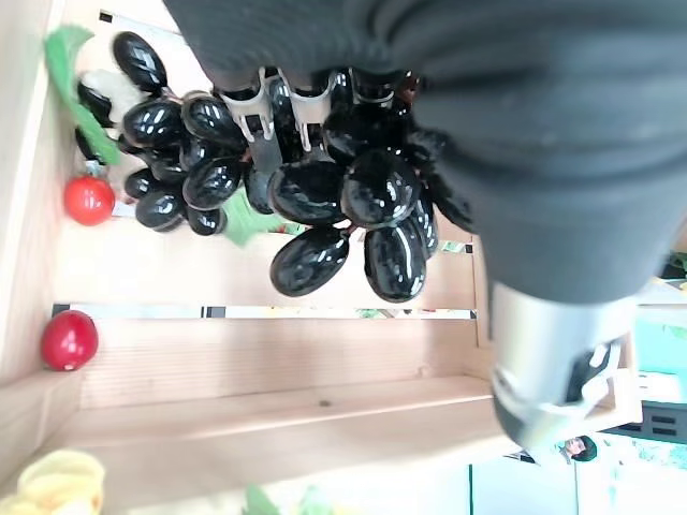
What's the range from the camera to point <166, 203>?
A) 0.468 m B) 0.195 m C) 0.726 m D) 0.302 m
B
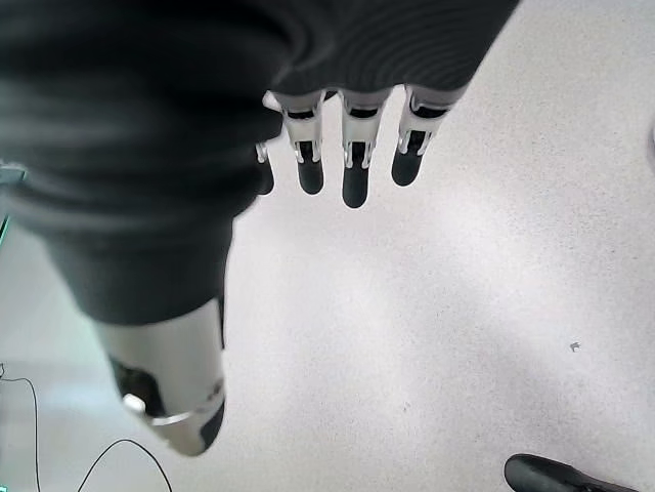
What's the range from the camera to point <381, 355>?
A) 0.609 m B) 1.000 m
A
